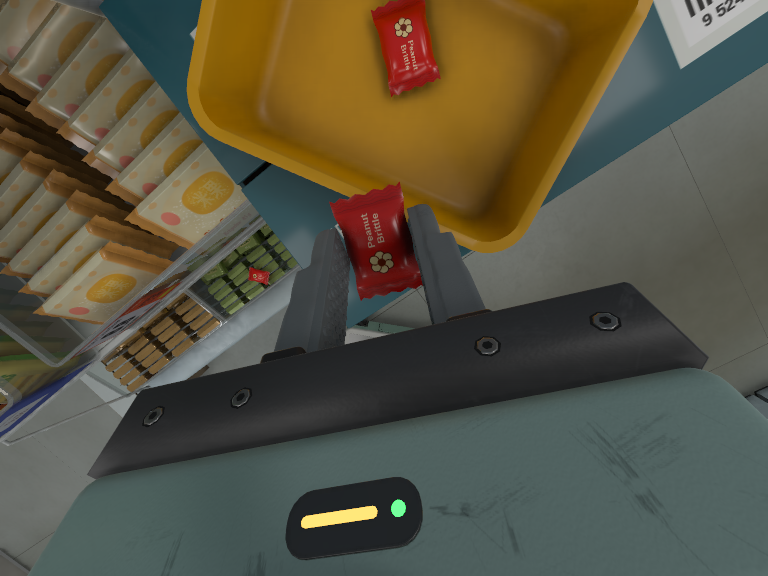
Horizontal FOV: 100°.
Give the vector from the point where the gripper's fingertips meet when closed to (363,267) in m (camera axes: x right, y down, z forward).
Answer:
(-0.006, 0.015, -0.003)

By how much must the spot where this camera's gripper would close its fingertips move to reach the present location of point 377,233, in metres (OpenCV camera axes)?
(0.000, 0.000, -0.009)

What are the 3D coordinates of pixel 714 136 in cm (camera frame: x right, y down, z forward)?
(106.9, -49.0, 103.4)

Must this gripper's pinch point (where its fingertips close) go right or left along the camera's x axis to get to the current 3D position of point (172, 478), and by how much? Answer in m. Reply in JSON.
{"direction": "left", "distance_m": 0.033}

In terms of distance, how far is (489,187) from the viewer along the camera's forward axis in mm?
230

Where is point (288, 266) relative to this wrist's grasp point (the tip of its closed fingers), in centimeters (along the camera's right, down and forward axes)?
(-22.6, -2.7, 61.8)

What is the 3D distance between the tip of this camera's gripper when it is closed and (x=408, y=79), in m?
0.12

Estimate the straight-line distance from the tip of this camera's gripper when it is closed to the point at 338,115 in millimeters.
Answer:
123

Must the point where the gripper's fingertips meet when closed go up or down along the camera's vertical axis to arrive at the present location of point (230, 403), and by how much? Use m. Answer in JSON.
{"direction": "down", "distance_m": 0.048}

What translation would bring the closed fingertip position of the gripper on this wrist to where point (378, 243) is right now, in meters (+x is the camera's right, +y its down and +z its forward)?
(0.001, 0.005, -0.008)

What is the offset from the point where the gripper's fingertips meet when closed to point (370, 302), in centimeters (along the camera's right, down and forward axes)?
(-0.8, 3.7, 11.5)

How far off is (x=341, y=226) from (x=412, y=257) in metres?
0.04

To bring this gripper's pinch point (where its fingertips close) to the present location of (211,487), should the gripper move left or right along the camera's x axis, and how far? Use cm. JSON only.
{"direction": "left", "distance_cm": 2.5}

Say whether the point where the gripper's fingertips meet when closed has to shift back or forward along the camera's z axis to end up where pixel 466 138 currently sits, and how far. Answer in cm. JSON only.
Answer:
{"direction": "forward", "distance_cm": 7.1}

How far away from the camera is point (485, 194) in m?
0.23

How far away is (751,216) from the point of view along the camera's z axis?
109.8cm

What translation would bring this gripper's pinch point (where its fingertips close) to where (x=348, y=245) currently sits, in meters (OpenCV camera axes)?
(-0.013, 0.005, -0.004)

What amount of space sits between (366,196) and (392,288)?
4.5 cm

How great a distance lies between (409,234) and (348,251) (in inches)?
1.15

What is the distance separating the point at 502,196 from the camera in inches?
8.55
